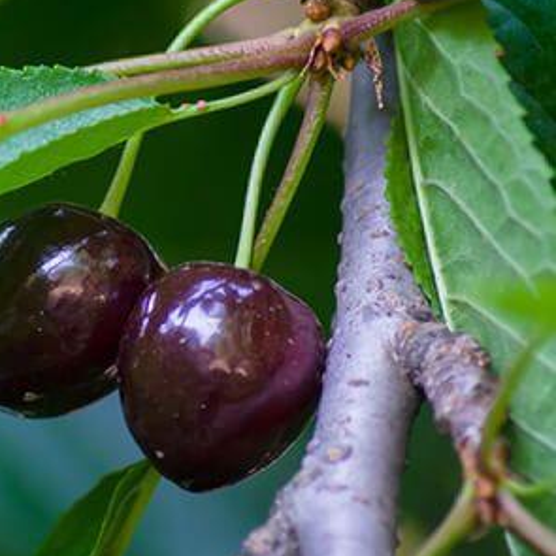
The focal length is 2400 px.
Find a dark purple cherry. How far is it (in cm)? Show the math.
Location: (217, 374)
Opposite edges: (189, 489), (242, 268)
Apparent size = sqrt((242 - 189)**2 + (489 - 268)**2) = 227 px
Actual size ~ 2.4 cm
Depth = focal length * actual size / apparent size = 2400 * 2.4 / 227 = 25.4 cm
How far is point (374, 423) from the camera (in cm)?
23.8
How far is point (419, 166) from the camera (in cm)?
27.1
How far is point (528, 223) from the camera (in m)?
0.246
